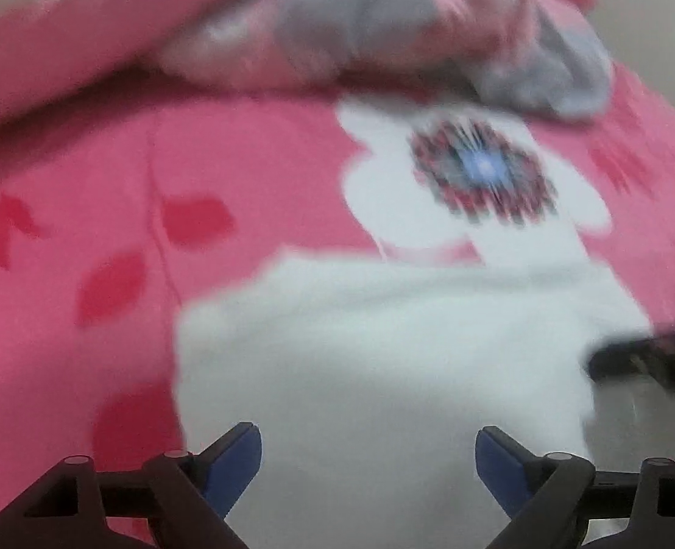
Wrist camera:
(1) If I drew a straight line from the spot at (621, 32) to the white garment at (385, 352), how long would it be? Answer in a sentence.
Solution: It comes to 1.800 m.
(2) Compute the norm of the vector from the spot at (261, 352) to the pink flowered blanket at (62, 200). Answer in a sentence.
Solution: I'd say 0.197 m.
(3) Quick one: the pink flowered blanket at (62, 200) or the spot at (261, 352), which is farther out from the camera? Answer in a sentence.
Solution: It's the pink flowered blanket at (62, 200).
(4) Does the gap between the lens and the spot at (77, 449) exceed 0.1 m?
Solution: Yes
(5) camera distance: the white garment at (385, 352) less than the spot at (667, 95)?
Solution: Yes
(6) Tell me whether the spot at (207, 182) is closer to the camera than the spot at (605, 481).
Solution: No
